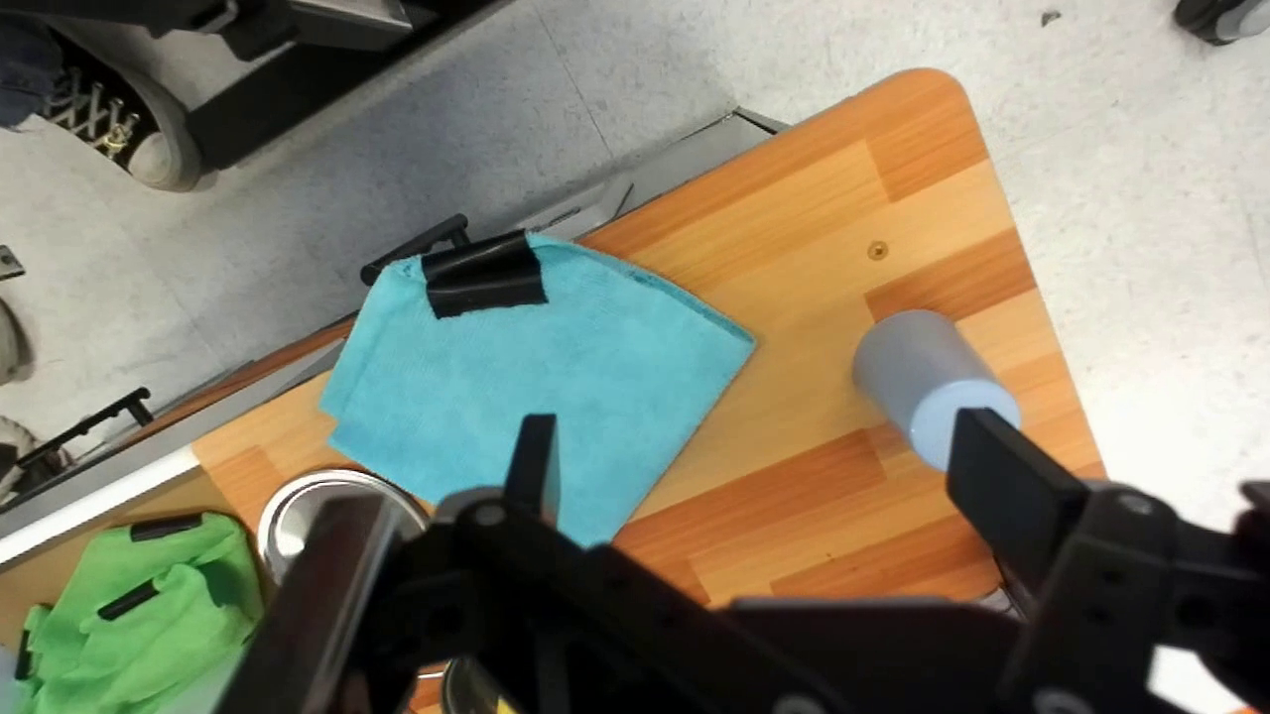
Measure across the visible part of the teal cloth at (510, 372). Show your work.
True size ~ 15.9 cm
Endpoints: (366, 300), (675, 455)
Size in pixels = sqrt((675 - 366)**2 + (455 - 300)**2) = 346 px
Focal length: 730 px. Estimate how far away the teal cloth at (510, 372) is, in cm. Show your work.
Depth = focal length * true size / size in pixels = 730 * 15.9 / 346 = 33.5 cm
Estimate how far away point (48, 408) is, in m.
1.097
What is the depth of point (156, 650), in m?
0.485
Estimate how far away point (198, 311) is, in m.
1.025
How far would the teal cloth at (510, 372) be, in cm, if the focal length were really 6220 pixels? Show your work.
Depth = focal length * true size / size in pixels = 6220 * 15.9 / 346 = 285.8 cm
